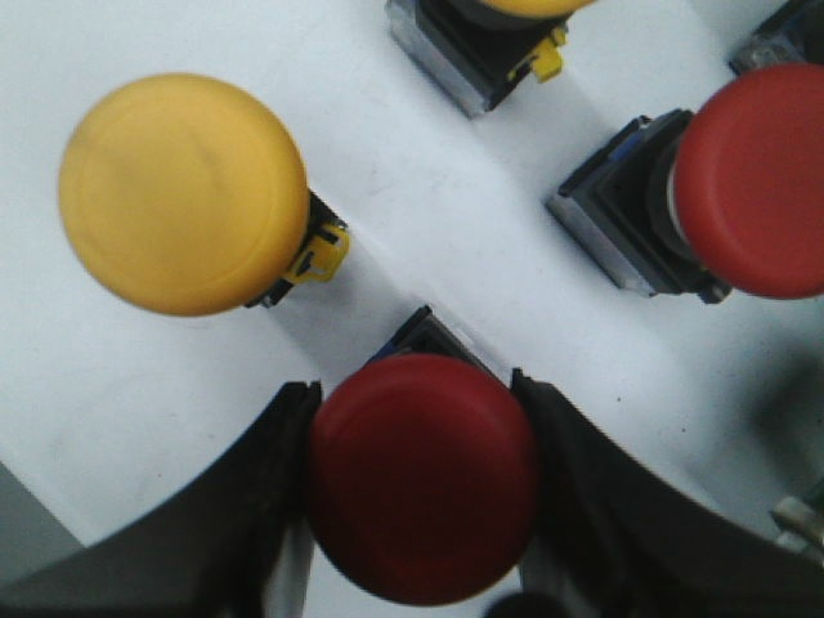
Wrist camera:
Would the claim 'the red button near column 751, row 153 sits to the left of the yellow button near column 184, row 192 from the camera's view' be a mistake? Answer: yes
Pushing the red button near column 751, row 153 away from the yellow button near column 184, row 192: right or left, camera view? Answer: right
